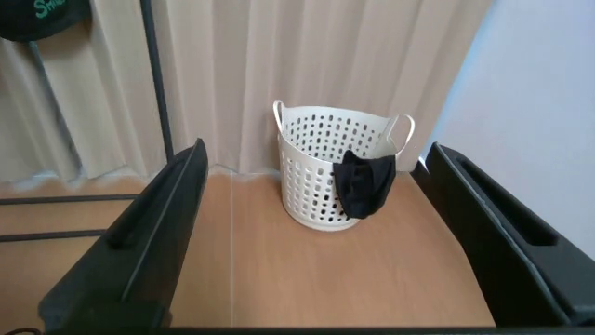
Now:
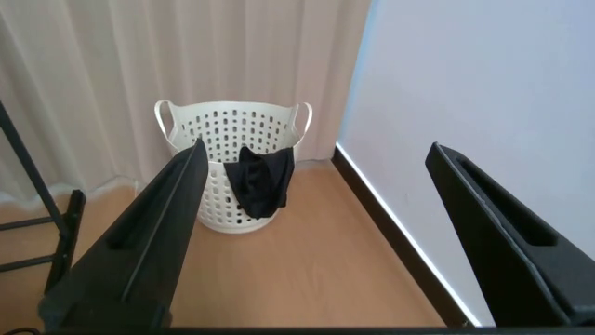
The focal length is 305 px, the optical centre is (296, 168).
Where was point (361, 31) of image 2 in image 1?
[465, 50]
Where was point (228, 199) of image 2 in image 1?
[326, 197]
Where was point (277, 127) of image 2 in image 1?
[370, 135]
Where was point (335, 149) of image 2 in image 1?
[417, 162]
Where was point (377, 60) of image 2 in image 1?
[480, 79]
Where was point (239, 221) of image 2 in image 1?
[330, 219]
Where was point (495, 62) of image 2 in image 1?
out of view
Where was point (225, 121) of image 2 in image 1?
[320, 125]
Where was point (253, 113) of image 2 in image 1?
[348, 120]
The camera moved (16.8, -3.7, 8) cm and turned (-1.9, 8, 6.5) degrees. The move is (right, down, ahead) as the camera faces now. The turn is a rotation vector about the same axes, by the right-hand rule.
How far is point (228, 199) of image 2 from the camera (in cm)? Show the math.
Match in image 1: (326, 197)
Lens distortion: small
Corrected for the turn = (326, 197) rotated by (1.9, -8, -6.5) degrees = (286, 186)
Shift in x = 286 - 228 = 58 px
Pixels from centre = 286 - 296 = -10 px
Depth = (focal length * move right - pixels from centre * move ahead) / shift = (305 * 16.8 - (-10) * 8) / 58 = (5124 - (-80)) / 58 = 5204 / 58 = 89.7 cm
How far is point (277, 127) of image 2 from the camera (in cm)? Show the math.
Match in image 1: (370, 135)
Lens distortion: small
Corrected for the turn = (370, 135) rotated by (1.9, -8, -6.5) degrees = (322, 120)
Shift in x = 322 - 277 = 45 px
Pixels from centre = 322 - 296 = 26 px
Depth = (focal length * move right - pixels from centre * move ahead) / shift = (305 * 16.8 - 26 * 8) / 45 = (5124 - 208) / 45 = 4916 / 45 = 109.2 cm
